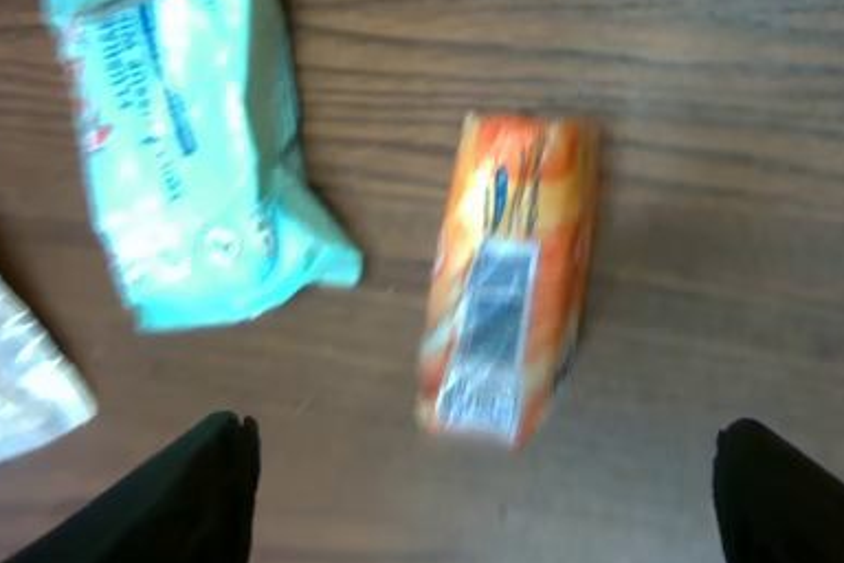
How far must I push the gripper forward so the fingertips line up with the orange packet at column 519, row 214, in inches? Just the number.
2.6
